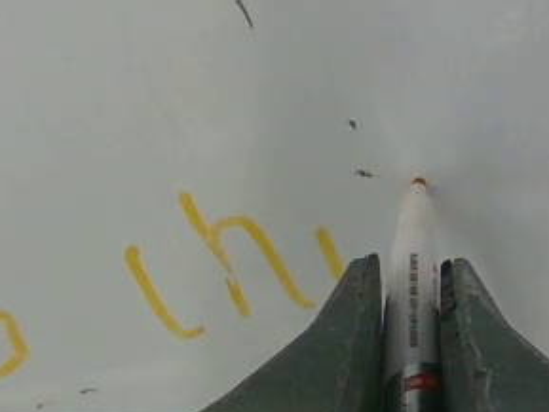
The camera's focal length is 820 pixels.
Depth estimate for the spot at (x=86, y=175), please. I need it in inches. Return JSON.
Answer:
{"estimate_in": 8.5}
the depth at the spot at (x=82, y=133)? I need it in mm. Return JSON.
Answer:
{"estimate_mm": 210}
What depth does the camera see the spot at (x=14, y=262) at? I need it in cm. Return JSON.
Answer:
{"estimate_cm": 23.1}
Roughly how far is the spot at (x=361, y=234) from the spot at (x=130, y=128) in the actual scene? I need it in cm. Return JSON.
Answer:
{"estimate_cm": 6.5}
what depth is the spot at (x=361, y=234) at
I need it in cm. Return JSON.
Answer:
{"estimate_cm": 22.1}
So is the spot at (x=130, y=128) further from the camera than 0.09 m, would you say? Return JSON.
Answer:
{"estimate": true}
